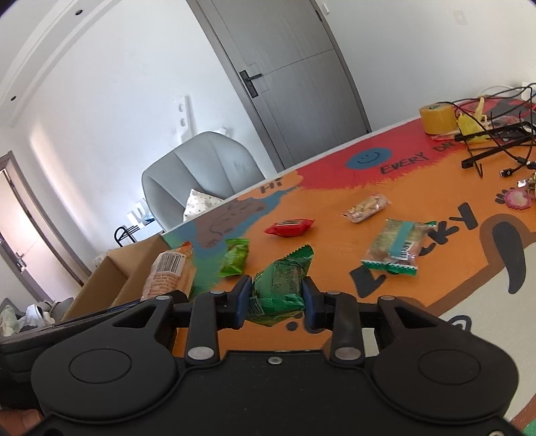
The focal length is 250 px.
<question>is the small green pack more than 7.6cm across
Write 1 for yes and 0 for no.</question>
<answer>0</answer>
<question>Direction check: does moving the green-edged bar to the small green pack mean going left or right in the image?</question>
<answer>left</answer>
<question>Left or right: which way does the green-edged bar travel to reach the crinkled green packet in this shot?</question>
<answer>left</answer>
<question>Does the small green pack have to move farther from or closer to the camera to get to the green-edged bar?</question>
<answer>closer</answer>
<question>The crinkled green packet is staying where it is; to get the green-edged bar there, must it go farther from the camera or closer to it?</question>
<answer>closer</answer>
